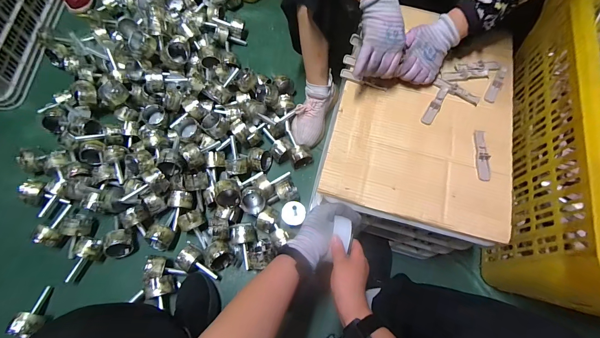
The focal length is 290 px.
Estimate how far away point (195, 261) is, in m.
0.698
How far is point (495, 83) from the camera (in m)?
0.614
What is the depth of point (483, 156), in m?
0.552
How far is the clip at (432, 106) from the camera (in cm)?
59.6
